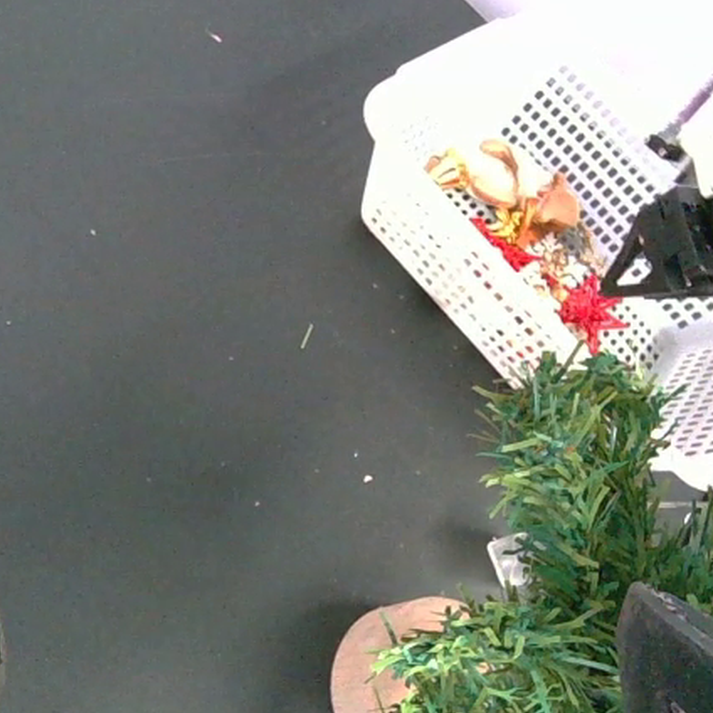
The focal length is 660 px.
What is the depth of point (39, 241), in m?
0.416
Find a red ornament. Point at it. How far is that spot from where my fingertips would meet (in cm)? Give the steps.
Where the fingertips would meet: at (314, 625), depth ≈ 9.6 cm
Red ornament: at (586, 308), depth ≈ 56.1 cm
Ahead = object depth − fingertip depth = 56.1 − 9.6 = 46.5 cm
Right of the fingertips ≈ 23.5 cm
Down from the fingertips ≈ -10.9 cm
Total distance = √(ahead² + right² + down²) = √(46.5² + 23.5² + (-10.9)²) = 53.2 cm
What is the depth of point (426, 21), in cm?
65.8
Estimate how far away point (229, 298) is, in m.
0.452
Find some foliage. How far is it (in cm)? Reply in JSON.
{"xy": [515, 678], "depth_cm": 19.6}
